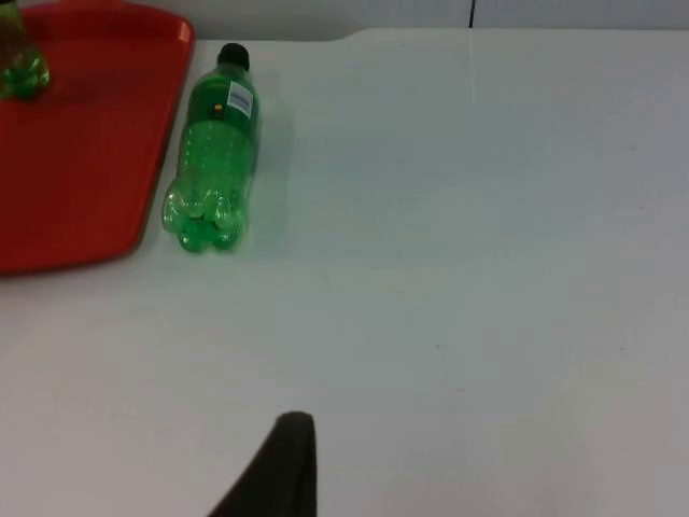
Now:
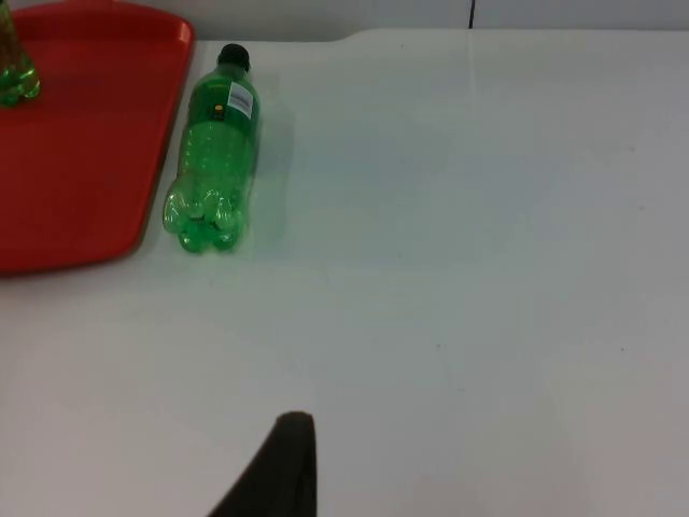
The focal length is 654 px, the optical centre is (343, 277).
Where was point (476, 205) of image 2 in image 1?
[475, 204]
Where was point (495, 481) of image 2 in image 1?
[494, 481]
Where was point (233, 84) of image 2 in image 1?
[232, 83]
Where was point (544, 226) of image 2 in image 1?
[543, 226]
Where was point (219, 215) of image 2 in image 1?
[218, 215]
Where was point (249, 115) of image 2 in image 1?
[248, 114]
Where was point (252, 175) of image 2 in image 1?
[251, 174]
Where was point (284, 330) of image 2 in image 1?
[283, 329]
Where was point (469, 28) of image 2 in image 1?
[469, 27]
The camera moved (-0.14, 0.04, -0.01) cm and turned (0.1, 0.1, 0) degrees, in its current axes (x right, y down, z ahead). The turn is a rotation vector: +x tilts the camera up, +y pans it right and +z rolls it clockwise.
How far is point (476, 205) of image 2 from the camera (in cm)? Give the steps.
In image 1: (475, 204)
Lens distortion: small
With the camera's turn undone = (475, 204) rotated by (-0.1, -0.1, 0) degrees = (474, 205)
Shift in x = 474 − 476 = -2 px, too small to triangulate
Depth by eye ≈ 53.9 cm
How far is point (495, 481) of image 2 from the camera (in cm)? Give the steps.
In image 1: (494, 481)
Lens distortion: small
With the camera's turn undone = (494, 481) rotated by (-0.1, -0.1, 0) degrees = (493, 482)
Shift in x = 493 − 495 = -2 px, too small to triangulate
Depth by eye ≈ 38.9 cm
